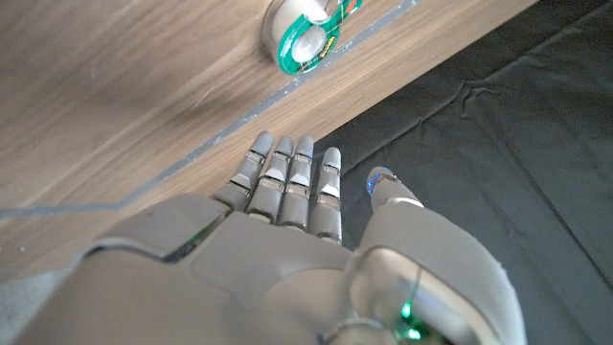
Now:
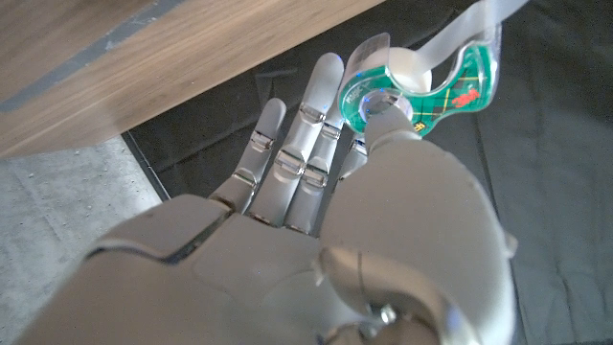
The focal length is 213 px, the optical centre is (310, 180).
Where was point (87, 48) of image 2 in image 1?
[203, 144]
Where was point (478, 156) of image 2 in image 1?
[540, 198]
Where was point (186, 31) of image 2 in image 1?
[270, 124]
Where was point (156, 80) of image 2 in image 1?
[231, 169]
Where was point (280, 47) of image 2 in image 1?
[325, 132]
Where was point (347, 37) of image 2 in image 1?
[378, 117]
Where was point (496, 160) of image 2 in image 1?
[563, 198]
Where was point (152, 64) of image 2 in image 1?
[235, 155]
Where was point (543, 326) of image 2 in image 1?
out of view
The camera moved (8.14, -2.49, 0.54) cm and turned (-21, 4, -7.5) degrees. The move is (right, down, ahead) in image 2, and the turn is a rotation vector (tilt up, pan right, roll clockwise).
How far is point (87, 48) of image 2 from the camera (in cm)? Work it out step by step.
Same point in image 1: (203, 144)
Lens distortion: small, but non-square pixels can throw off triangulation
Estimated depth: about 20.3 cm
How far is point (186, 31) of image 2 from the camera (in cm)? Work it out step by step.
Same point in image 1: (270, 124)
Lens distortion: small, but non-square pixels can throw off triangulation
Estimated depth: about 23.9 cm
